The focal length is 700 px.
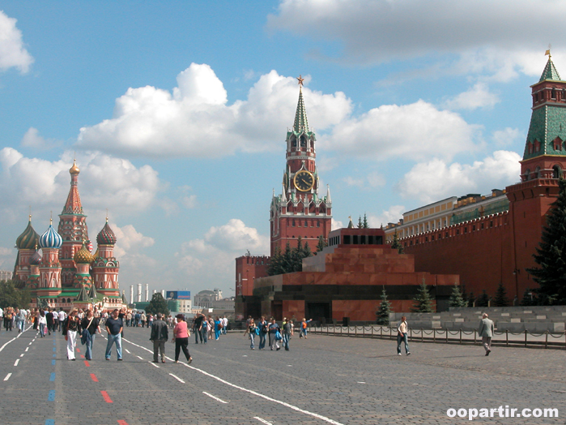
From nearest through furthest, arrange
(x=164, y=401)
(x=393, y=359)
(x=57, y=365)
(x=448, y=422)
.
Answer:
(x=448, y=422)
(x=164, y=401)
(x=57, y=365)
(x=393, y=359)

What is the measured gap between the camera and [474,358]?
1959 cm

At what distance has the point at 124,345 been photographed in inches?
1051

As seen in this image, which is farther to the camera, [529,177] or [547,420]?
[529,177]

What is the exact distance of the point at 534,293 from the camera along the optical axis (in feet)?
151

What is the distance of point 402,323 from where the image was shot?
20953mm

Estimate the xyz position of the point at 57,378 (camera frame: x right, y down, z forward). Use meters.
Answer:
(-4.51, 3.32, 14.08)

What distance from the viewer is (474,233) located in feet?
196

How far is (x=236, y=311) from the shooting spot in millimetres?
69875

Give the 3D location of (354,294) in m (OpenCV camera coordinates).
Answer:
(5.34, 6.16, 52.72)

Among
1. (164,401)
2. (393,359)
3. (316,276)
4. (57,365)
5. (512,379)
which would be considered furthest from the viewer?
(316,276)

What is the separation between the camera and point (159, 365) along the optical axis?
56.5 feet

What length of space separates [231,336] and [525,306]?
1689 cm

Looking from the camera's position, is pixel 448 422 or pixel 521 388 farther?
pixel 521 388

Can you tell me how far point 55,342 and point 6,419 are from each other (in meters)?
20.5

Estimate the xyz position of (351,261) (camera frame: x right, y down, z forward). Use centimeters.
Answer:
(542, 386, 5537)

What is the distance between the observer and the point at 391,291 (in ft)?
175

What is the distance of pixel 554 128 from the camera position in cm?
5594

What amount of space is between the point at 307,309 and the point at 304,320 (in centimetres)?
1610

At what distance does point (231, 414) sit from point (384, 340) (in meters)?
22.8

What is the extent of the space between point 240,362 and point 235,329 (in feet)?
106

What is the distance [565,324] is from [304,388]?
19109 mm

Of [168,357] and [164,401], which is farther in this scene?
[168,357]
